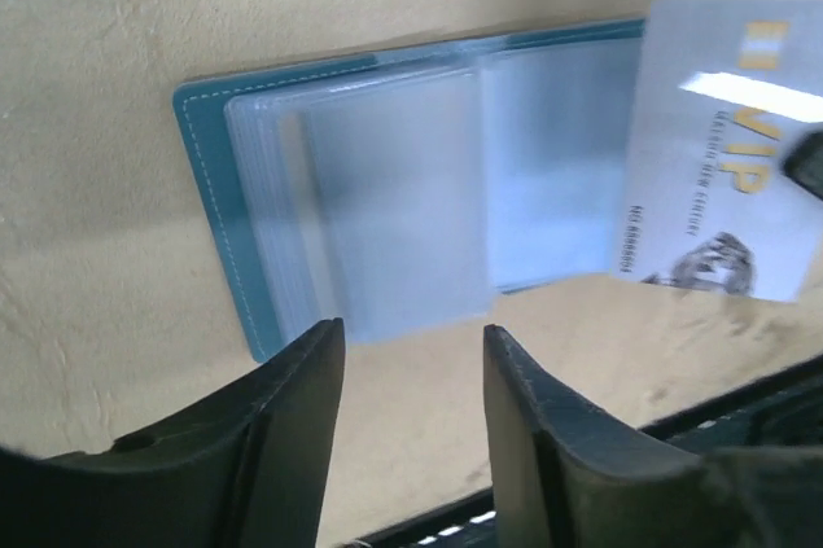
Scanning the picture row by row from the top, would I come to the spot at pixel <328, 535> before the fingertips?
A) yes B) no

B)

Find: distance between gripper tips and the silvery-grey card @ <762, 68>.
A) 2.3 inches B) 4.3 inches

B)

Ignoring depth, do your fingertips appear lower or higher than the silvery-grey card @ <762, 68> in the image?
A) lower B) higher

A)

